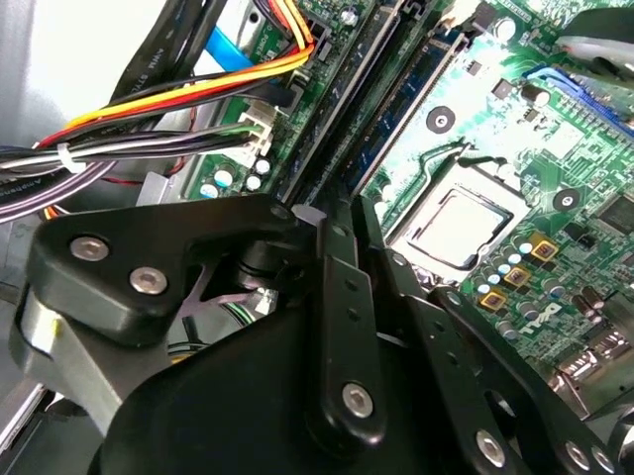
<question>Along the viewing direction, how far away is the point at (358, 209)?
Options: 30.8 cm | 15.1 cm</question>
<answer>15.1 cm</answer>
<question>What distance separates the point at (329, 169) from the camera?
Options: 24.9 cm | 17.4 cm</question>
<answer>17.4 cm</answer>
<question>Would you say the point at (207, 447) sits under 9 cm away from the camera?
Options: No | Yes</question>
<answer>Yes</answer>
<question>Between the point at (471, 449) and the point at (440, 55), which is at greater depth?
Options: the point at (440, 55) | the point at (471, 449)</question>
<answer>the point at (440, 55)</answer>
<question>please estimate depth for the point at (133, 166)
Options: 19.3 cm | 11.7 cm</question>
<answer>19.3 cm</answer>
<question>For this image, determine the depth of the point at (50, 167).
Options: 7.7 cm | 17.5 cm | 11.6 cm</question>
<answer>11.6 cm</answer>
